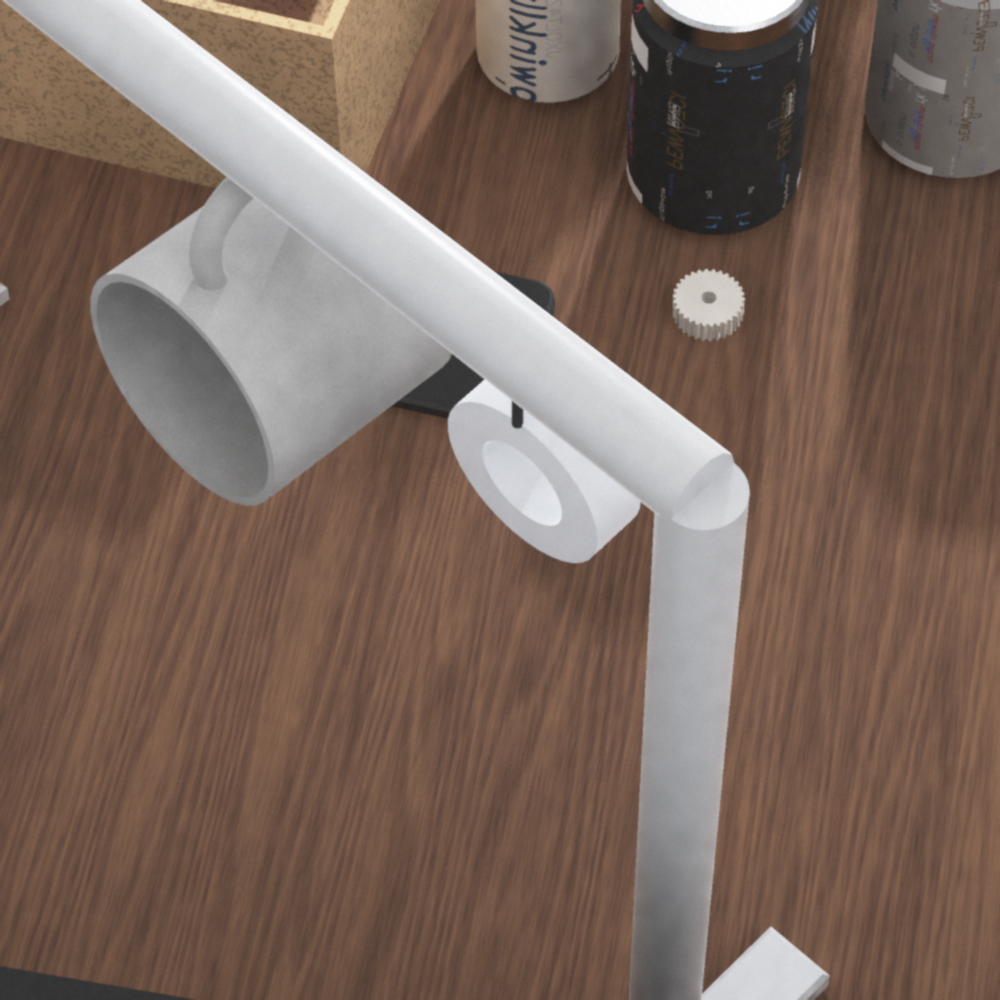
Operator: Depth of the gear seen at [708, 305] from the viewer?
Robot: Approximately 1.43m.
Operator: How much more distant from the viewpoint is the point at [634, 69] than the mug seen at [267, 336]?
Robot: Approximately 0.41m.
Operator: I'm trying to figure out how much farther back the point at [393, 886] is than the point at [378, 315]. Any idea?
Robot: Approximately 0.27m.
